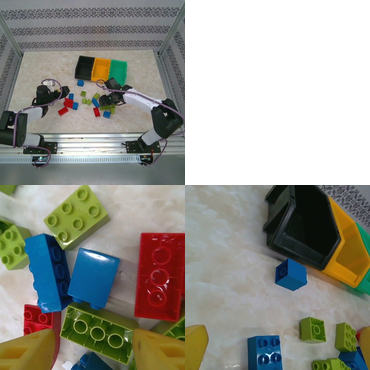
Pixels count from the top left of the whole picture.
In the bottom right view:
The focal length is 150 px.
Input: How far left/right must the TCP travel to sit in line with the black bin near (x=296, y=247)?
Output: 21mm to the right
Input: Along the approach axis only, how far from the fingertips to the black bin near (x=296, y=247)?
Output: 172mm
